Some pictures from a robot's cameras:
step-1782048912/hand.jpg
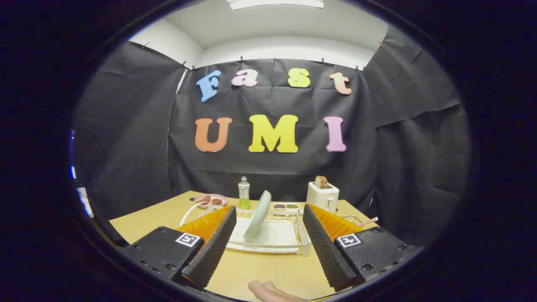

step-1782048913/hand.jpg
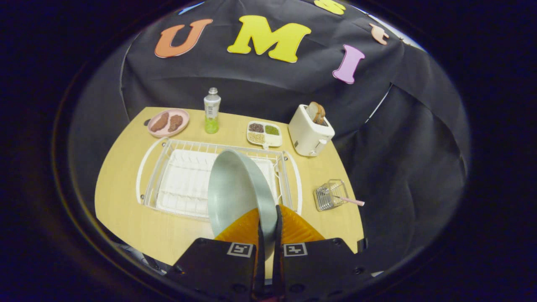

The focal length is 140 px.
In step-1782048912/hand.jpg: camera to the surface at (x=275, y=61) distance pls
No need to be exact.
98cm
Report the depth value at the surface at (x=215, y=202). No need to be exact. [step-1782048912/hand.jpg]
70cm
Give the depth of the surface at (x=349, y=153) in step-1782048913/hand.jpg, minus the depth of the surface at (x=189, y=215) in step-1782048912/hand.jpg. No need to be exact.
49cm
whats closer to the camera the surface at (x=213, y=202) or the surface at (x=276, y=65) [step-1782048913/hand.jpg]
the surface at (x=213, y=202)
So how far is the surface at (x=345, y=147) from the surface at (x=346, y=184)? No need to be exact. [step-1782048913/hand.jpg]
59cm
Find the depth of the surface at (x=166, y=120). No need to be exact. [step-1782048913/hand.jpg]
47cm
